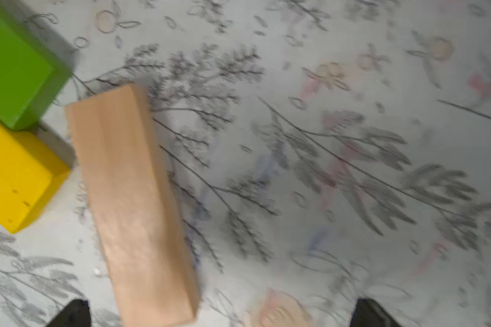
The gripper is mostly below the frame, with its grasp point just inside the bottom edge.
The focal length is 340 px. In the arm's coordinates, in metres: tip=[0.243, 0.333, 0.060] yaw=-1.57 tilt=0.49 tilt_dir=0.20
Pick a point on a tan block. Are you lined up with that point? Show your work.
Tan block: at (136, 199)
Going straight down, the gripper lands at: (235, 257)
Offset right in the picture ≈ -0.037 m
Offset up in the picture ≈ 0.025 m
Picture right, in the arm's axes = (cos(yaw), sin(yaw)) = (cos(-1.57), sin(-1.57)) = (0.001, -1.000)
Picture up, in the arm's axes = (-sin(yaw), cos(yaw)) = (1.000, 0.001)
Move = offset right * picture right + offset up * picture up = -0.037 * (0.001, -1.000) + 0.025 * (1.000, 0.001) = (0.025, 0.037) m
Target = tip + move = (0.243, 0.333) + (0.025, 0.037) = (0.268, 0.370) m
Length of the move = sqrt(0.025^2 + 0.037^2) = 0.045 m
Lined up (within 0.02 m)? 0.045 >= 0.02, so no
